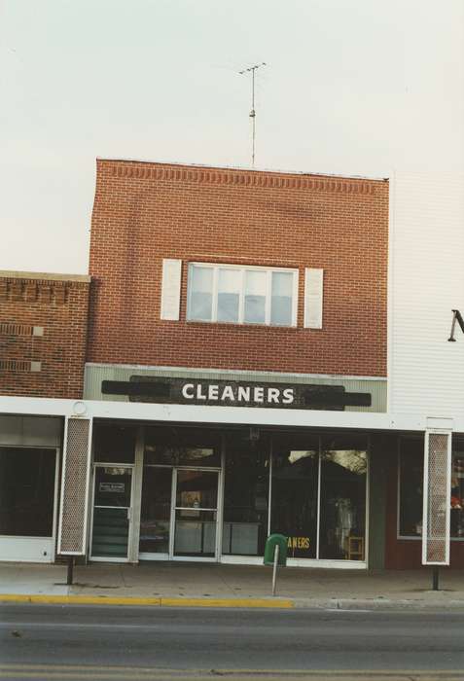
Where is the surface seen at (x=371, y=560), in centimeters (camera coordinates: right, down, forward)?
(301, 476, 2147)

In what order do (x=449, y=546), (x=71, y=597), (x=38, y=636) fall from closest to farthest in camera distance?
(x=38, y=636) < (x=71, y=597) < (x=449, y=546)

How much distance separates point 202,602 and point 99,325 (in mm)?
6922

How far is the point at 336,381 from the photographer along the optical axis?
20.9 m

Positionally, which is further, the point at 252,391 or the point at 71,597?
the point at 252,391

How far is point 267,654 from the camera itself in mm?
10625

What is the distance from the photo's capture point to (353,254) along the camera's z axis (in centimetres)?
2136

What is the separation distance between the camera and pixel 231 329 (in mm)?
20844

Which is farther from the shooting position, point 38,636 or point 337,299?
point 337,299

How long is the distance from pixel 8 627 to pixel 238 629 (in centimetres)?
286

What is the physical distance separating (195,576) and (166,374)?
13.6 feet

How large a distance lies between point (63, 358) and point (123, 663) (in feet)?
36.8

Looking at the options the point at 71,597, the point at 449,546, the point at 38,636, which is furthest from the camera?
the point at 449,546

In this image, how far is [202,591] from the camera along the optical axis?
16.8 metres

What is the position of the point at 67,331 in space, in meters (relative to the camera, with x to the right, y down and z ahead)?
(-3.38, -0.19, 20.39)

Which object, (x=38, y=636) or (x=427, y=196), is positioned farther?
(x=427, y=196)

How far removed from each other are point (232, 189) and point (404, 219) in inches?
147

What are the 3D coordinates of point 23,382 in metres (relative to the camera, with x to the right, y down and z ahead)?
(-4.25, 0.86, 20.27)

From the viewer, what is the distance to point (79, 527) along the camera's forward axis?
57.6 feet

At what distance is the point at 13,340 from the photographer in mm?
20344

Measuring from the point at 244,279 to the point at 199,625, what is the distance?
948 cm

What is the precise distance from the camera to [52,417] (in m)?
20.5

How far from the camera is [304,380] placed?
821 inches
